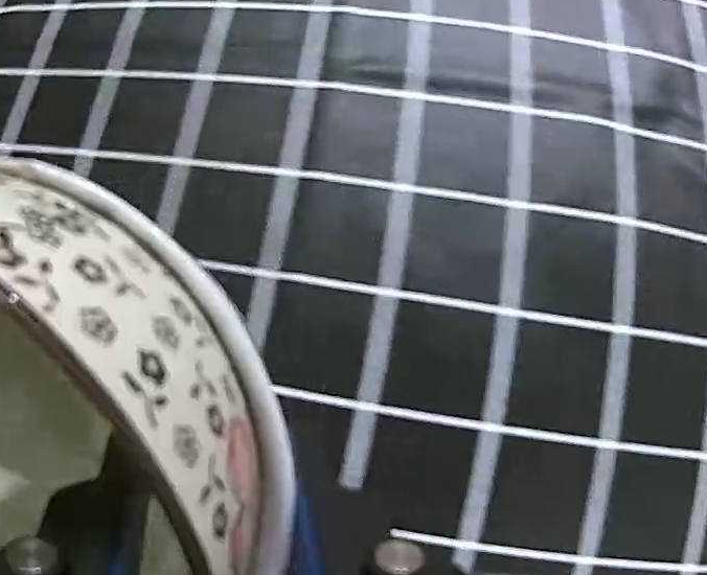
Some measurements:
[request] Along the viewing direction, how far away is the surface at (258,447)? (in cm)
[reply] 10.0cm.
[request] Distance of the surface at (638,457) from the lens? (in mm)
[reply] 239mm.
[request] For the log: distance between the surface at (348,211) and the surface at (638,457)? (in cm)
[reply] 16.1cm.
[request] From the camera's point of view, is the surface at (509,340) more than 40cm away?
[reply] Nope.
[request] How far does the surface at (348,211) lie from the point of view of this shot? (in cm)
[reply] 27.2cm.
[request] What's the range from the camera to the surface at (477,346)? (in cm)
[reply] 25.4cm.
